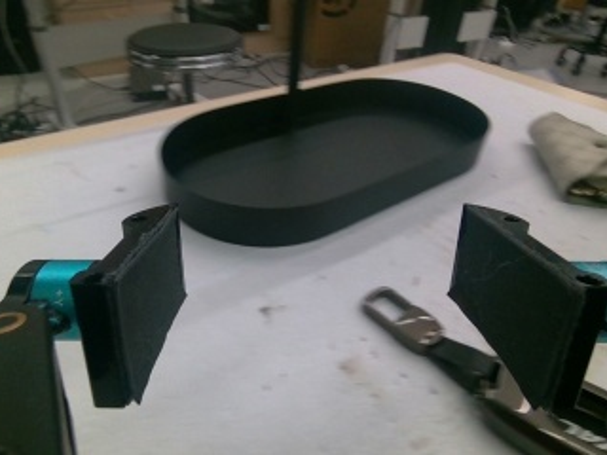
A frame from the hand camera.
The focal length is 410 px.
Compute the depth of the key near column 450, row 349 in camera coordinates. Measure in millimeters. approx. 195 millimeters
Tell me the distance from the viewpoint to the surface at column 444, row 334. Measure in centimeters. approx. 21.3 centimeters
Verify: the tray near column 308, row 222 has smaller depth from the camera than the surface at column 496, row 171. yes
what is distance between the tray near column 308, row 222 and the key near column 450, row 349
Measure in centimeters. approx. 10.5 centimeters
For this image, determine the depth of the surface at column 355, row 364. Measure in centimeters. approx. 19.4 centimeters
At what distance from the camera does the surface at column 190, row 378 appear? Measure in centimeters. approx. 18.2 centimeters
